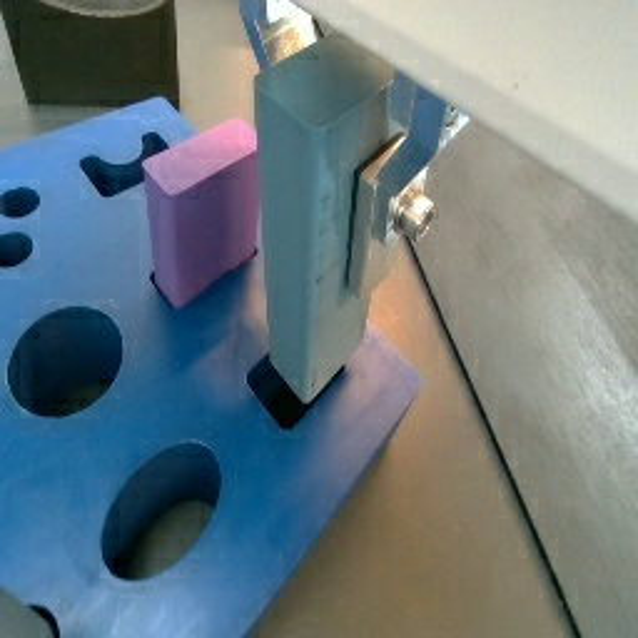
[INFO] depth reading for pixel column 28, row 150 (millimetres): 218
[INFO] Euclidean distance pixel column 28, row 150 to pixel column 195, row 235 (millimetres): 126
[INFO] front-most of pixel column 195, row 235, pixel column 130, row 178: pixel column 195, row 235
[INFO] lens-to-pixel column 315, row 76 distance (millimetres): 111
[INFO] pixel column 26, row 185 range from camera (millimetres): 206
